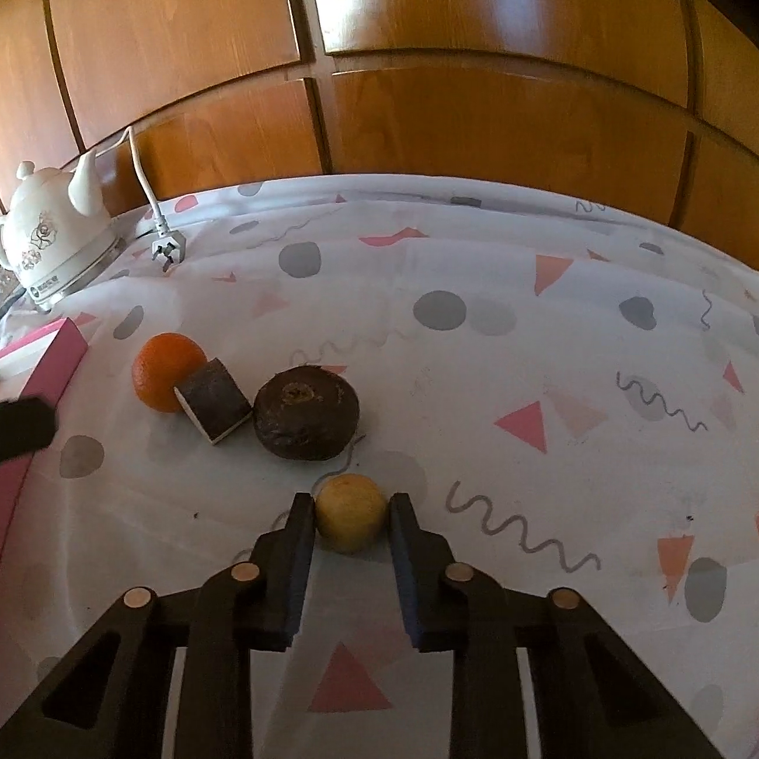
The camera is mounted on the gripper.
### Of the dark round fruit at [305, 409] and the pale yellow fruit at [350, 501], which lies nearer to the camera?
That would be the pale yellow fruit.

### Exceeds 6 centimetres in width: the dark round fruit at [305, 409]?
no

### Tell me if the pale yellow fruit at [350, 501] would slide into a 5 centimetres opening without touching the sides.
yes

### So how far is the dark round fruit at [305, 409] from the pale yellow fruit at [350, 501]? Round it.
approx 0.04 metres

